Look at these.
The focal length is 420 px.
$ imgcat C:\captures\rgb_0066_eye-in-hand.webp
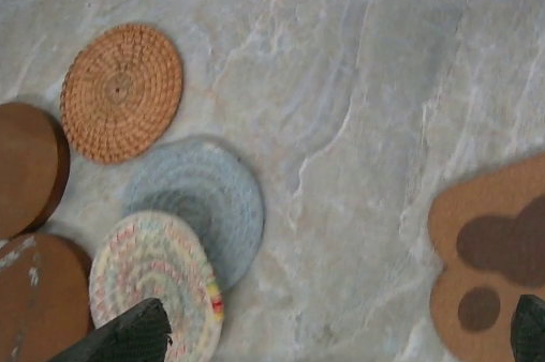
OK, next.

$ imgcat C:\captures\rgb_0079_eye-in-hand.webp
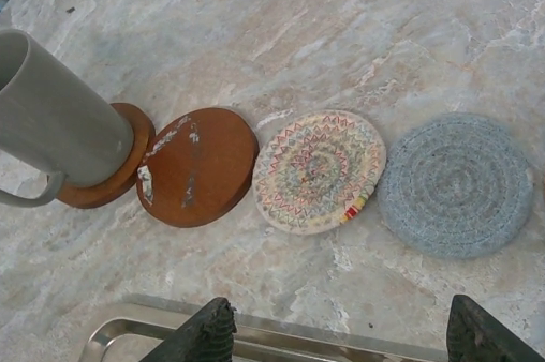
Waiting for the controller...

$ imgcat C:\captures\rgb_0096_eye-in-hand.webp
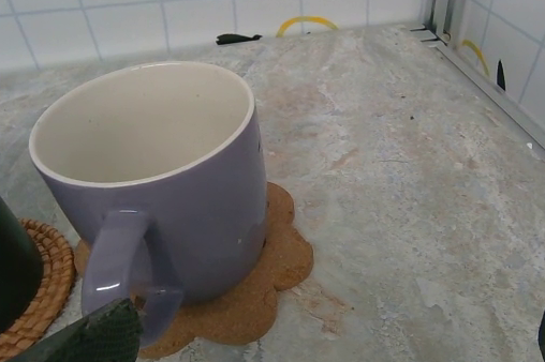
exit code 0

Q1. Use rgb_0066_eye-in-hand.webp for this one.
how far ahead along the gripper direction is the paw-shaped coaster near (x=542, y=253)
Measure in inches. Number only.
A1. 4.0

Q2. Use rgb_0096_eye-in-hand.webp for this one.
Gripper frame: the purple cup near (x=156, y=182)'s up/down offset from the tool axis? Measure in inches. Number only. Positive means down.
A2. -0.3

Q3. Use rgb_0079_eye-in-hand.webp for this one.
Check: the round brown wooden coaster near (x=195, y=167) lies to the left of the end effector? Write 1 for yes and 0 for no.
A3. 1

